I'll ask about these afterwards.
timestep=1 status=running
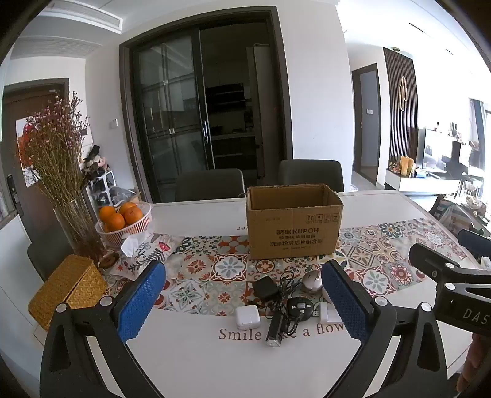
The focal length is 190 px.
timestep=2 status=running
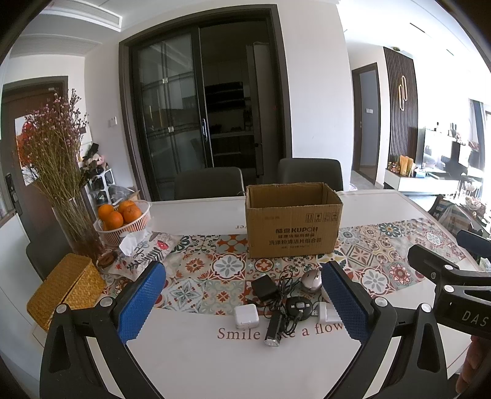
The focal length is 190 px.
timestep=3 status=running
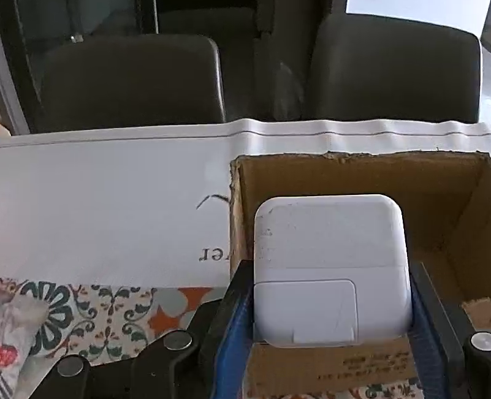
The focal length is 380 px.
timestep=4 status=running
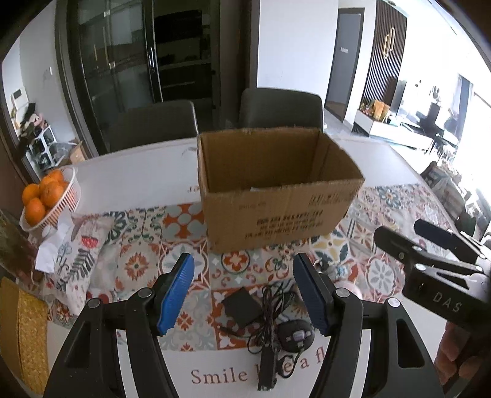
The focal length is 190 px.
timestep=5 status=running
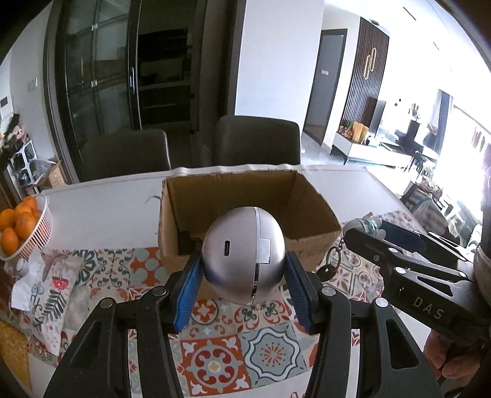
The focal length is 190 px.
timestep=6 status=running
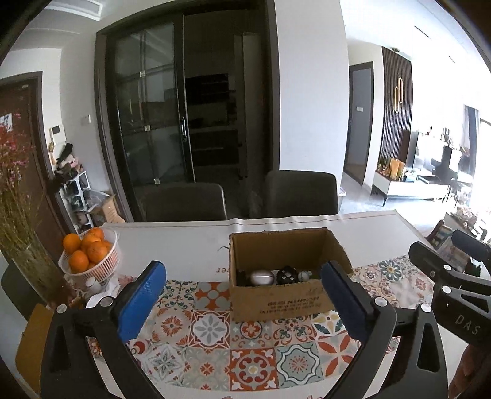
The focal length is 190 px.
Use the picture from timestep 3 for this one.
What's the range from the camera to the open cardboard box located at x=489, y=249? 29.8 cm.
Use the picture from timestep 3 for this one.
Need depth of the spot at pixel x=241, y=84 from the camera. 210.9 cm.
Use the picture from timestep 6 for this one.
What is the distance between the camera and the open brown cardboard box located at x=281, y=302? 32.0 cm.
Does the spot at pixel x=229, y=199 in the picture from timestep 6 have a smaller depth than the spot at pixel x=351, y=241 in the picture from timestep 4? No.
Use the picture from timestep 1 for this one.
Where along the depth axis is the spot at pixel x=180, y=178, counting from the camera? 93.9 cm.
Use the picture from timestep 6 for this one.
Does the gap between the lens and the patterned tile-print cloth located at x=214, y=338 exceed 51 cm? No.
